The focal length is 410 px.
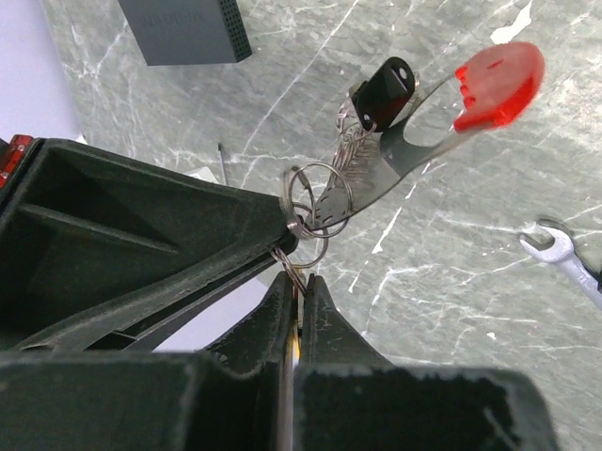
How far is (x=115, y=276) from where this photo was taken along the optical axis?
12.6cm

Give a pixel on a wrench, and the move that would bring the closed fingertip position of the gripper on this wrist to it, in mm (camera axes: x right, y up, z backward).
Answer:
[597, 300], offset (278, -52, -215)

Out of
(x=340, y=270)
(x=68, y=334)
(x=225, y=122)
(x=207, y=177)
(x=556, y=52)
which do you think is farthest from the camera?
(x=207, y=177)

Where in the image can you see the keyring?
(313,199)

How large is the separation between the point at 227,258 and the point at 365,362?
0.066 m

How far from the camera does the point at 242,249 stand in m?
0.124

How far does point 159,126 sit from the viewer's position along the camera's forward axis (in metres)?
0.639

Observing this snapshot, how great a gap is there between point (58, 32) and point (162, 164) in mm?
244

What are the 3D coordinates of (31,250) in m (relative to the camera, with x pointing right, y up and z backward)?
(-0.082, -0.008, -0.128)

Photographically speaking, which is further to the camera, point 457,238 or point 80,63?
point 80,63

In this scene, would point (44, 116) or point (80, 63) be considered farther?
point (44, 116)

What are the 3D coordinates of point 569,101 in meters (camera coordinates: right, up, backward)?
(0.197, 0.091, -0.285)

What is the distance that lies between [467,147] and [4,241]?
340 mm

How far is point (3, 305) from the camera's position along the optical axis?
0.122 meters

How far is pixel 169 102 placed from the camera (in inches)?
22.95

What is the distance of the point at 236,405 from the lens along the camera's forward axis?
0.047 metres

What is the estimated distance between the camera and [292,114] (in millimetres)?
459

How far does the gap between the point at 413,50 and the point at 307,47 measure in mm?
109

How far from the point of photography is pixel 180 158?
0.661 metres
